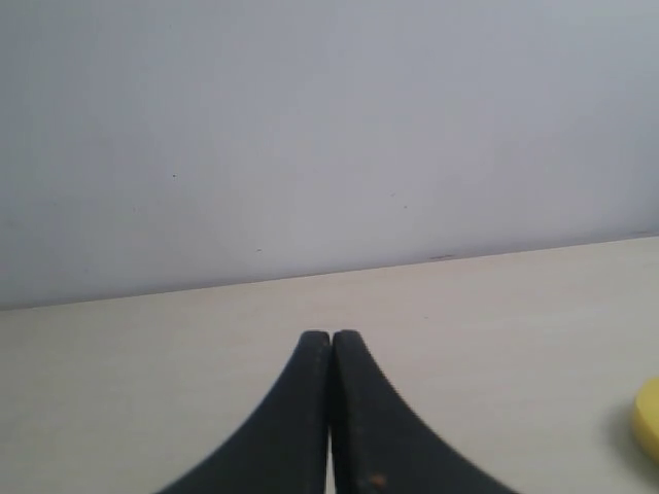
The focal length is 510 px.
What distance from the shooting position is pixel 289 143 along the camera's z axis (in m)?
0.653

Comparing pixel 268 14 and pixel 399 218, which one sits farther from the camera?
pixel 399 218

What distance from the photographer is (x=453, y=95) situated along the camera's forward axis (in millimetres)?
630

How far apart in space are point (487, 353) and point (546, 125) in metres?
0.318

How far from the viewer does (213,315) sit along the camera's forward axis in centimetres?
64.0

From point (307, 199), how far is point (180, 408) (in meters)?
0.310

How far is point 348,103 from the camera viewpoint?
63.3 cm

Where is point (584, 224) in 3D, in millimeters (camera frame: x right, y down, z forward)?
(353, -3, 703)

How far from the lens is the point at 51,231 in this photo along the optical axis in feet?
2.295

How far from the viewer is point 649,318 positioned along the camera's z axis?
0.526m

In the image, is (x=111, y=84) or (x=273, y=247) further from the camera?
(x=273, y=247)

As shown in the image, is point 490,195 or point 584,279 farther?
point 490,195

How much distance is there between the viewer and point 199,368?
53.7cm

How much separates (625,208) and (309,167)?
0.432 m

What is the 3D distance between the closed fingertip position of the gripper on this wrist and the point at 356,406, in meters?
0.037

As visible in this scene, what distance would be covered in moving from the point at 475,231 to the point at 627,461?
0.376 metres

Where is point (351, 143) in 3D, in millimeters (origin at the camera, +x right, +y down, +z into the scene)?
(31, -108, 653)

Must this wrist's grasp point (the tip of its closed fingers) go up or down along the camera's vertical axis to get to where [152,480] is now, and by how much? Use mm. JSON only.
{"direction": "down", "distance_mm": 168}

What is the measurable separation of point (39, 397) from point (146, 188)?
27.7 centimetres

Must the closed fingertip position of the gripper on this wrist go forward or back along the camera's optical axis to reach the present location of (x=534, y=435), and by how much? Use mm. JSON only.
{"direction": "forward", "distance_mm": 277}

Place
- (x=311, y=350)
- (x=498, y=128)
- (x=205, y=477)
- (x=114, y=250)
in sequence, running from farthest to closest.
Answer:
(x=114, y=250)
(x=498, y=128)
(x=311, y=350)
(x=205, y=477)

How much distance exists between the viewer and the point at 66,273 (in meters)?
0.725

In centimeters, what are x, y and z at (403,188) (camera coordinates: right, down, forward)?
(10.1, -5.1, 67.8)

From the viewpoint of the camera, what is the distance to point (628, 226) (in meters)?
0.705

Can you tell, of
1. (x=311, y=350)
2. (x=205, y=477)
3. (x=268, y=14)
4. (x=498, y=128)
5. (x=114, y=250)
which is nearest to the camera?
(x=205, y=477)

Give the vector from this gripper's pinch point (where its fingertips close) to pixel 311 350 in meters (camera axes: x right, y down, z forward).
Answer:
(-0.003, -0.007, -0.016)

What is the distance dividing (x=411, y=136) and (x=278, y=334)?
0.979 feet
